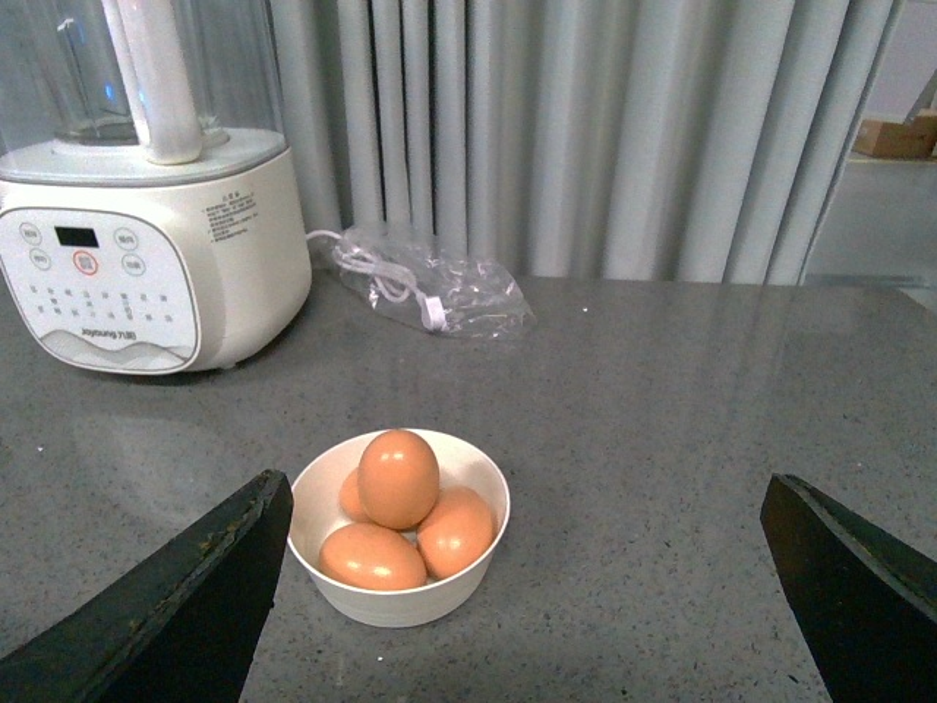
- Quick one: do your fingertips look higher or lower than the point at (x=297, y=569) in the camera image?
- Higher.
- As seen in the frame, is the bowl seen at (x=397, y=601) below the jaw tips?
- Yes.
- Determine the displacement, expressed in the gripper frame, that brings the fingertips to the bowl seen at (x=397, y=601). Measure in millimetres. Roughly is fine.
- Left: 42 mm; down: 167 mm; forward: 105 mm.
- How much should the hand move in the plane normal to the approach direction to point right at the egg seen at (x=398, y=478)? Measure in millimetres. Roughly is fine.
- Left: 44 mm; down: 132 mm.
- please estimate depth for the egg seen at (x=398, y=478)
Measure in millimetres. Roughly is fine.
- 297 mm.
